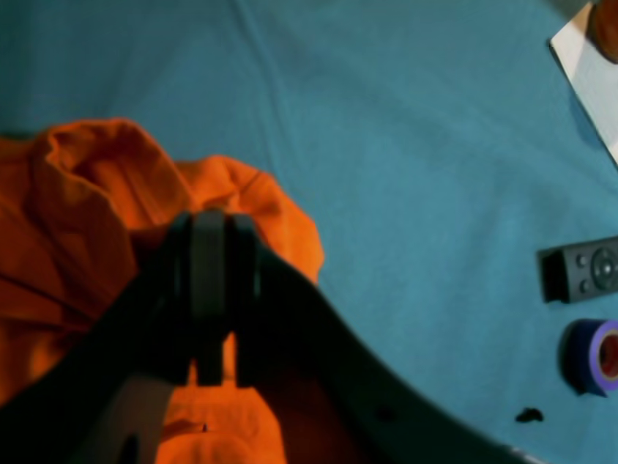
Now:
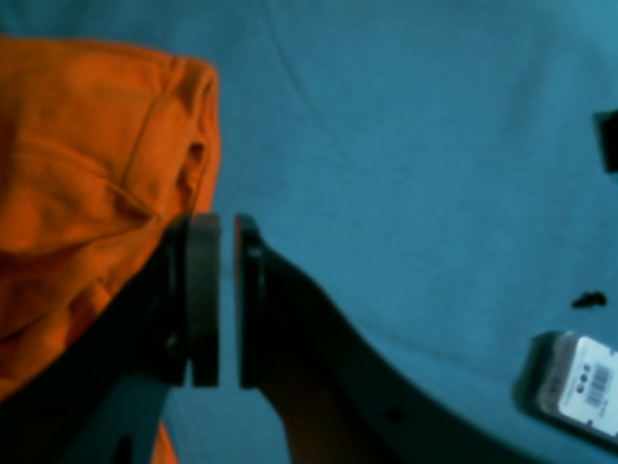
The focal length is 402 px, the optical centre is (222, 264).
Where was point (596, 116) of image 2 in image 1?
[539, 252]
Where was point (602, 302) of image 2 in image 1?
[539, 417]
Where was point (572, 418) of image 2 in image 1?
out of view
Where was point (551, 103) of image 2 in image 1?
[507, 242]
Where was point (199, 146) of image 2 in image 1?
hidden
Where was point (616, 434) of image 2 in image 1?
out of view
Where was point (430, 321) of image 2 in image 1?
hidden
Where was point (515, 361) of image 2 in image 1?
out of view
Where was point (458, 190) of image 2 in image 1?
[431, 327]
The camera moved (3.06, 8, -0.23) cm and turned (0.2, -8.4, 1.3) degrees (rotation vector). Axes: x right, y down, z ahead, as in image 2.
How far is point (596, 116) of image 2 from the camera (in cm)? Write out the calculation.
Same point in image 1: (539, 252)
Lens distortion: too large to triangulate
Estimated depth ≈ 25.2 cm
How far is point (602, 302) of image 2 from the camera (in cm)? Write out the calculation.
Same point in image 1: (539, 417)
Lens distortion: small
Corrected for the turn = (539, 417) rotated by (-0.2, 8.4, -1.3) degrees = (653, 432)
Parallax in y = 432 - 302 = 130 px
Pixels from centre = 432 - 264 = 168 px
Depth = (focal length × move down - pixels from centre × move ahead) / parallax = (402 × 8 - 168 × (-0.23)) / 130 = (3216 - (-38.64)) / 130 = 3254.64 / 130 = 25.0 cm
